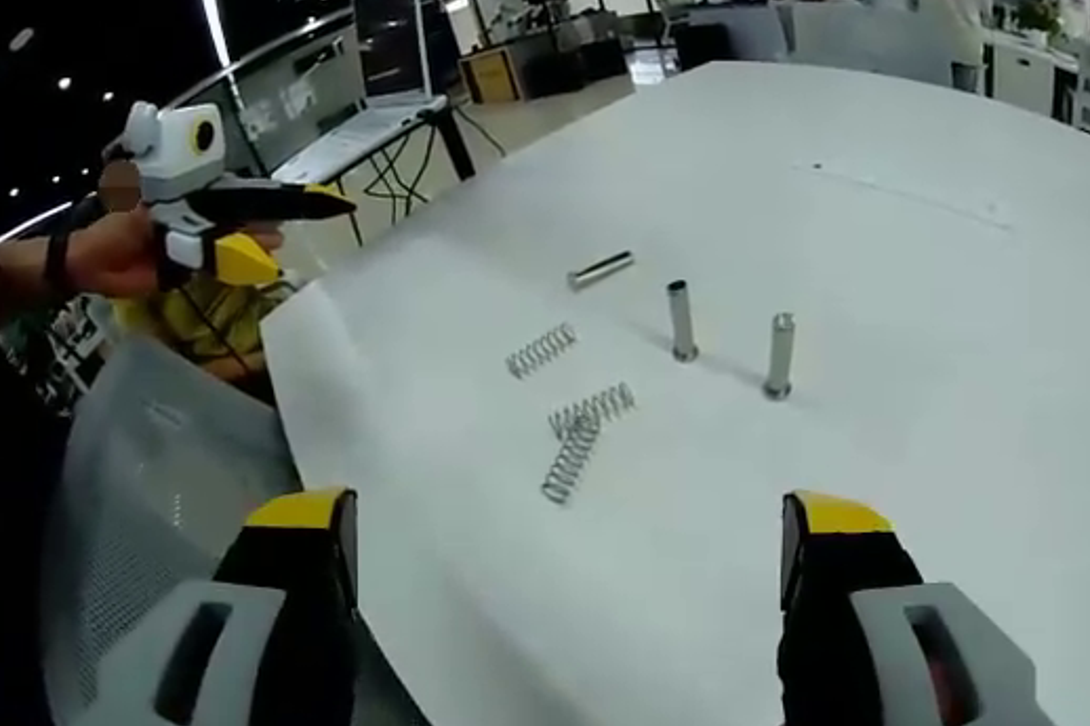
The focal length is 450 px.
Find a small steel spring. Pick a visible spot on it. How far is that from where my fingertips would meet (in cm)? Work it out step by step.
Where the fingertips would meet: pixel (575, 509), depth ≈ 12.5 cm
Small steel spring: pixel (554, 339), depth ≈ 33.7 cm
Forward = object depth - fingertip depth = 33.7 - 12.5 = 21.2 cm
Right of the fingertips ≈ -1.0 cm
Down from the fingertips ≈ -3.6 cm
Total distance = sqrt(forward^2 + right^2 + down^2) = sqrt(21.2^2 + (-1.0)^2 + (-3.6)^2) = 21.5 cm
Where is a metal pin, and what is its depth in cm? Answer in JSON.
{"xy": [684, 350], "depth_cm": 28.2}
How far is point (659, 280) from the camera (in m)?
0.36
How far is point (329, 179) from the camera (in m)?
0.50
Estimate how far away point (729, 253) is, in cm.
36.2
